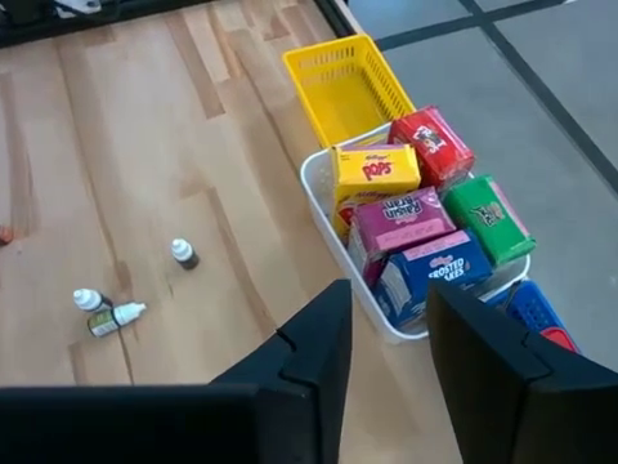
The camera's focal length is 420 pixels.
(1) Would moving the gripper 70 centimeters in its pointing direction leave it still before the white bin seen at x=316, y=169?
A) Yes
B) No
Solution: B
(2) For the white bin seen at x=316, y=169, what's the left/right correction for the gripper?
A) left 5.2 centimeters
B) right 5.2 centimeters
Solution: A
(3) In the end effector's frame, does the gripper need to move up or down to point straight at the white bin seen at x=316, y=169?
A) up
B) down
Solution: B
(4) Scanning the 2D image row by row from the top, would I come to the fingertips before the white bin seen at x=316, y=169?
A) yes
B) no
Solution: B
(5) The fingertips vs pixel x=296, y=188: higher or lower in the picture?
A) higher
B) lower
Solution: B
